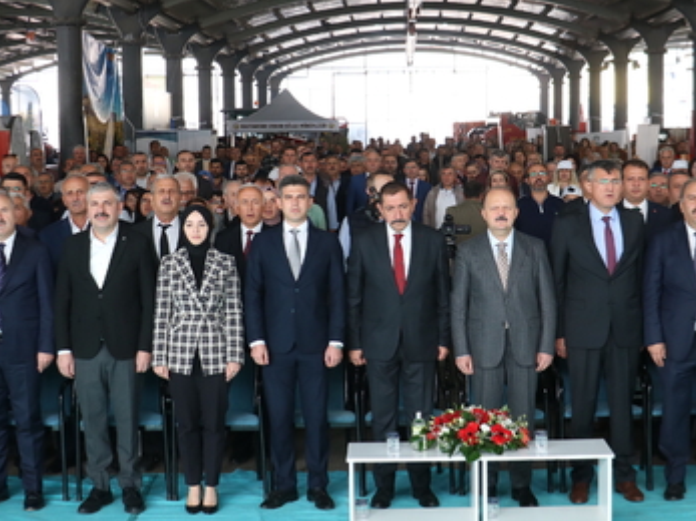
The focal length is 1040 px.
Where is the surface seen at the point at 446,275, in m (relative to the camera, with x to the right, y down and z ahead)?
(0.52, 0.08, 5.53)

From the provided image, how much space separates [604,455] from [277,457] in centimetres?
181

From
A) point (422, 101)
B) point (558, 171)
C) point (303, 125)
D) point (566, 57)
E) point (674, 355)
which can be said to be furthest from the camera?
point (422, 101)

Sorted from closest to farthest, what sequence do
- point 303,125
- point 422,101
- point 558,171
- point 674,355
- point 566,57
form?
point 674,355
point 558,171
point 303,125
point 566,57
point 422,101

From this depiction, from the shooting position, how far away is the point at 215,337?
547cm

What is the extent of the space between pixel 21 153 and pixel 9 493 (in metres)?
8.73

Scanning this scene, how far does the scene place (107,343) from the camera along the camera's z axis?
18.3 ft

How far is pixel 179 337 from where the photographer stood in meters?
5.45

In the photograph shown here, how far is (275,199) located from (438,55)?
141ft

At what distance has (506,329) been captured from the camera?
5.42m

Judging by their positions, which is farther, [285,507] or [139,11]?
[139,11]

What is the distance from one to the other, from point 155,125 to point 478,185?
1799cm

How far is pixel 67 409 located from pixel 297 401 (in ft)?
4.32

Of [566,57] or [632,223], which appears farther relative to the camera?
[566,57]

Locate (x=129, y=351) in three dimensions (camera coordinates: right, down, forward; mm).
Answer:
(-1147, 479, 5581)

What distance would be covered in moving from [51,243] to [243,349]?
195 cm

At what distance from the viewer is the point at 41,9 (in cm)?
2839

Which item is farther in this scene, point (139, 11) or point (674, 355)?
point (139, 11)

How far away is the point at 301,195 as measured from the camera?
552 cm

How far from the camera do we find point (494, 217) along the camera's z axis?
5321mm

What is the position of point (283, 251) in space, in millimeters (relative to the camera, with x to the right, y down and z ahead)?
(-336, -48, 5529)

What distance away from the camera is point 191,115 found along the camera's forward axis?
53420 millimetres

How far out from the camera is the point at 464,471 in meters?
5.96
